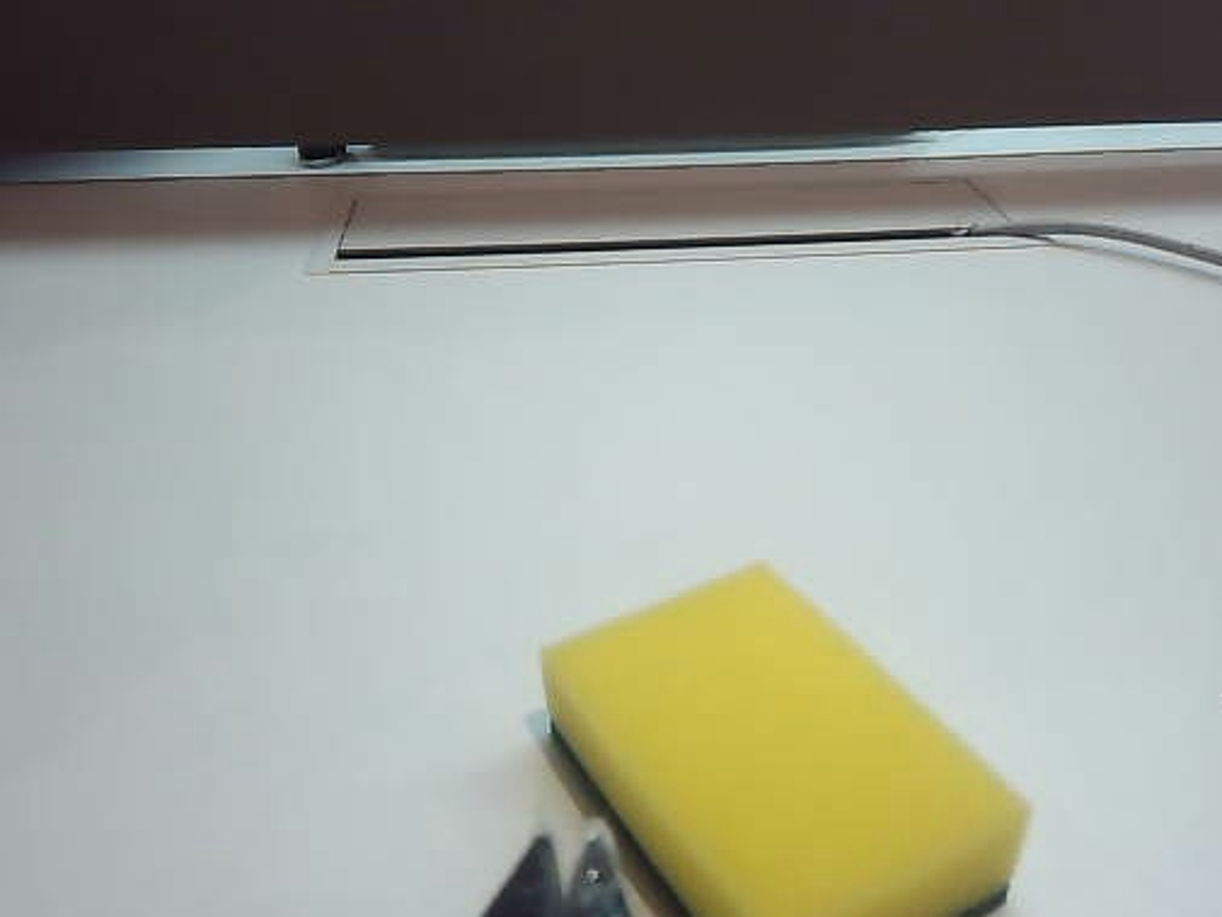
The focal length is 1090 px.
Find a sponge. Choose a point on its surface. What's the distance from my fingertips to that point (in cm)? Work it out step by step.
Where the fingertips would meet: at (571, 885), depth ≈ 9.5 cm
Sponge: at (828, 831), depth ≈ 23.7 cm
Forward = object depth - fingertip depth = 23.7 - 9.5 = 14.2 cm
Right of the fingertips ≈ 4.2 cm
Down from the fingertips ≈ 4.5 cm
Distance = sqrt(forward^2 + right^2 + down^2) = sqrt(14.2^2 + 4.2^2 + 4.5^2) = 15.5 cm
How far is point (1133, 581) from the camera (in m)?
0.359
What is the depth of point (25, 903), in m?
0.255
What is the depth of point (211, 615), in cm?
34.1
